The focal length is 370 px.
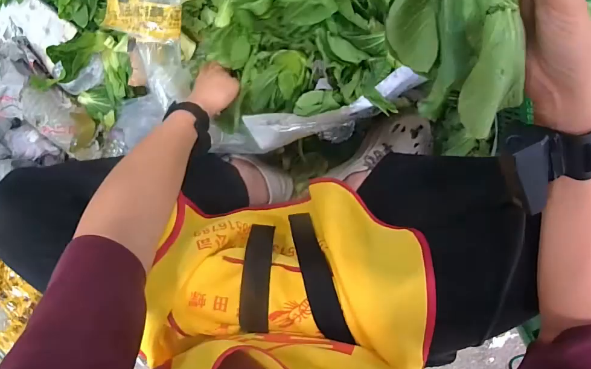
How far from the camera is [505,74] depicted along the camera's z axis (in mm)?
180

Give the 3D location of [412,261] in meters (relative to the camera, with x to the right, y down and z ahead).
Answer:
(0.128, 0.086, 0.389)

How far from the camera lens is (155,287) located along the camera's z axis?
39.5 centimetres

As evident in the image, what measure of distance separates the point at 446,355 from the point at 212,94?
20.67 inches

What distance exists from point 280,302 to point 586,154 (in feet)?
1.064

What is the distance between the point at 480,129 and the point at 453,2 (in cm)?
7.6

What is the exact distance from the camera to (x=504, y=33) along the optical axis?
16.5 cm

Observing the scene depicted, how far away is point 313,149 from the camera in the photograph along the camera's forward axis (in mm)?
723

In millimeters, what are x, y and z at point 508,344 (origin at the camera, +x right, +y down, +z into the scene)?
(609, 470, 860)

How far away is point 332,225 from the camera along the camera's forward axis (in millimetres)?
450

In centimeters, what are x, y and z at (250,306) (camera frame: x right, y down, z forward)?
(-4.7, 13.7, 39.9)

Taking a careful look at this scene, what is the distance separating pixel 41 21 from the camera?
56.9 cm

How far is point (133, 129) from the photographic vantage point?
22.86 inches

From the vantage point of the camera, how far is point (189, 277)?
409 millimetres

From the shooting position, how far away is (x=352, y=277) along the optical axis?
0.391 metres
